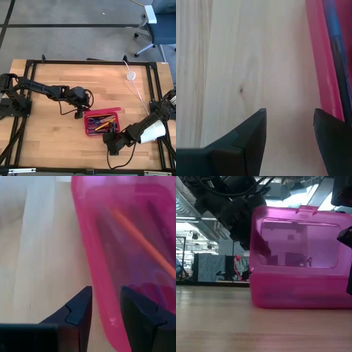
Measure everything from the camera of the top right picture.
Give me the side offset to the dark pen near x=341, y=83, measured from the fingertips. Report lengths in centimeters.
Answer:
Right by 3.6 cm.
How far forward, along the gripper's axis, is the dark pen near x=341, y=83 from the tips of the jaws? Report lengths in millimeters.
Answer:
Around 12 mm.
